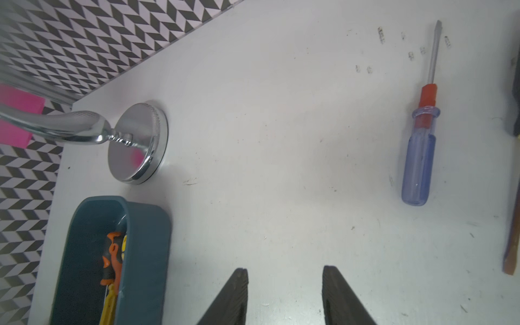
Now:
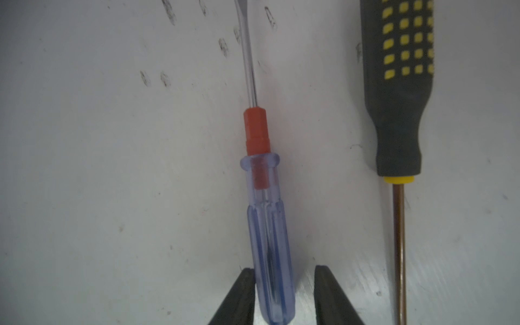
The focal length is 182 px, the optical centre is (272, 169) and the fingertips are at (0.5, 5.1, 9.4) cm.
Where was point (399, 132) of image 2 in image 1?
out of view
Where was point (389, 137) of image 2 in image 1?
out of view
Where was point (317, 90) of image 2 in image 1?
[475, 83]
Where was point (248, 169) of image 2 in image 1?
[416, 117]
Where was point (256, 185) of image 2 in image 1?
[422, 124]
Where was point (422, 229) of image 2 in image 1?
out of view
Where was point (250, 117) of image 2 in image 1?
[426, 89]
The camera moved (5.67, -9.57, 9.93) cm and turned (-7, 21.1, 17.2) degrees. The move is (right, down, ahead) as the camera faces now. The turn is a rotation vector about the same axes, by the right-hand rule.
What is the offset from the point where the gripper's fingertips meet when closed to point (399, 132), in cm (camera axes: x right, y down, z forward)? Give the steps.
Same point in image 1: out of view, so can't triangulate
Depth ≈ 8.3 cm
Right of the camera = (x - centre x) · depth / focal length = (399 - 272) · 8.3 / 182 = 5.8 cm
Down from the camera = (y - centre y) · depth / focal length = (132 - 169) · 8.3 / 182 = -1.7 cm
Offset = (right, down, depth) - fingertips = (5.8, -1.7, 8.3) - (0.5, 5.1, 9.4) = (5.3, -6.8, -1.1) cm
If I closed now, would that point be between the fingertips? no
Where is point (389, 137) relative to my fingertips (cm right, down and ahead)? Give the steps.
Same point in image 1: out of view, so can't triangulate
Depth ≈ 8.5 cm
Right of the camera = (x - centre x) · depth / focal length = (389 - 272) · 8.5 / 182 = 5.5 cm
Down from the camera = (y - centre y) · depth / focal length = (137 - 169) · 8.5 / 182 = -1.5 cm
Offset = (right, down, depth) - fingertips = (5.5, -1.5, 8.5) - (0.5, 5.1, 9.4) = (5.0, -6.6, -0.9) cm
If I closed now, would that point be between the fingertips? no
